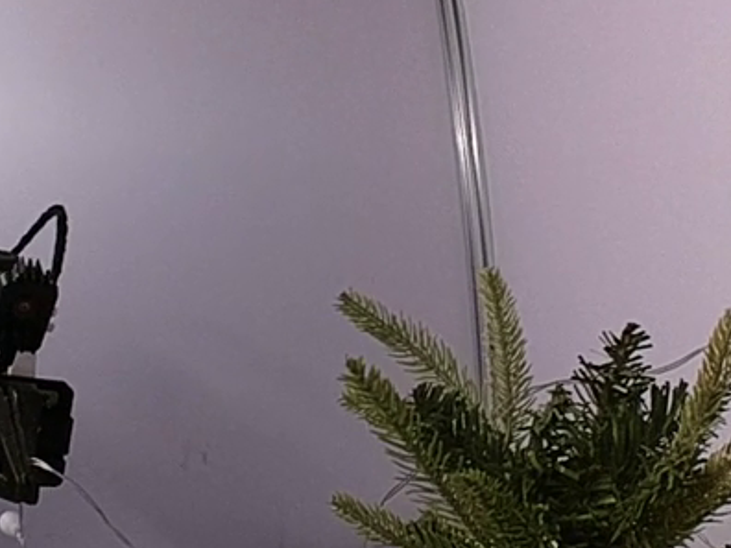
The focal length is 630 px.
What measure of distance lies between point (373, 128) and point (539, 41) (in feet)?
0.871

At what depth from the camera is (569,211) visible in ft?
2.569

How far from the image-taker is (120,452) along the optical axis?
0.730 meters

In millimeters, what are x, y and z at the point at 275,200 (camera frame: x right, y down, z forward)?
(-118, -98, 825)

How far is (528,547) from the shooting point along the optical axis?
0.196 meters

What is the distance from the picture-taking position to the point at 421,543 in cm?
23.8

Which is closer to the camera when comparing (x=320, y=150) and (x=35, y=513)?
(x=35, y=513)

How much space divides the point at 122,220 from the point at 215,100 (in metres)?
0.198

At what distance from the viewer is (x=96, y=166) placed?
72.5 centimetres

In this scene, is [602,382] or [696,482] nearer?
[696,482]

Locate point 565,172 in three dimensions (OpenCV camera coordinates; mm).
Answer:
(259, -132, 781)

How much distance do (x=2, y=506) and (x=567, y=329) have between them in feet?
2.511

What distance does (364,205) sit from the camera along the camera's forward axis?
88.2 cm

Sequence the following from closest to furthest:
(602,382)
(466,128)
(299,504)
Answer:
(602,382) < (299,504) < (466,128)

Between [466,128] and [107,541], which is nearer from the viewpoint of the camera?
[107,541]

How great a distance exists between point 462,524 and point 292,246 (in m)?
0.632

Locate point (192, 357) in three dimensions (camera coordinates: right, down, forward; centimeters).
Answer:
(-21.9, 10.5, 77.4)

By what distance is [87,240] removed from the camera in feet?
2.361

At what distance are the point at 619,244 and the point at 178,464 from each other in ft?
2.013

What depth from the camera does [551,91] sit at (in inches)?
30.80

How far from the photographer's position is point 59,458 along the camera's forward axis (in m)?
0.367

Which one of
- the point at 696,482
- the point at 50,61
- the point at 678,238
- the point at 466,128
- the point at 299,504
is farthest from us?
the point at 466,128

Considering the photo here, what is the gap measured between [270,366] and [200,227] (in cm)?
20.3
